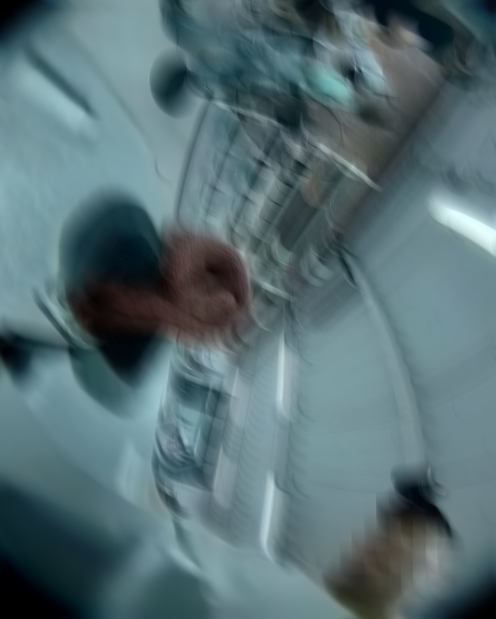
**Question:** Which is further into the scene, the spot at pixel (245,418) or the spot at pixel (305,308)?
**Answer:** The spot at pixel (245,418)

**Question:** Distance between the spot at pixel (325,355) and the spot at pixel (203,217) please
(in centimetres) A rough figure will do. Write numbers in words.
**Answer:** Two hundred seventy-six centimetres

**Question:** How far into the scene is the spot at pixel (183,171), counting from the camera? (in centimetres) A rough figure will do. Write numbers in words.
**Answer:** One hundred fifty-one centimetres

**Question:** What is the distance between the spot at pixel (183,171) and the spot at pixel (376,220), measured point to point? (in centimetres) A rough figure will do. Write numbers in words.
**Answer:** Three hundred twelve centimetres

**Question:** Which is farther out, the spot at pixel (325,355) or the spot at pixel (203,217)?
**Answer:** The spot at pixel (325,355)

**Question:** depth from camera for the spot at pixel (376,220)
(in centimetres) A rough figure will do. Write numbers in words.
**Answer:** Two hundred nine centimetres

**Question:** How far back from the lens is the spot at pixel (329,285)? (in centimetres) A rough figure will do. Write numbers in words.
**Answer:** Two hundred forty-four centimetres

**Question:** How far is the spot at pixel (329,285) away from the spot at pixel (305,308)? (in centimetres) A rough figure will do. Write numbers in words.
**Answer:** Sixty-nine centimetres

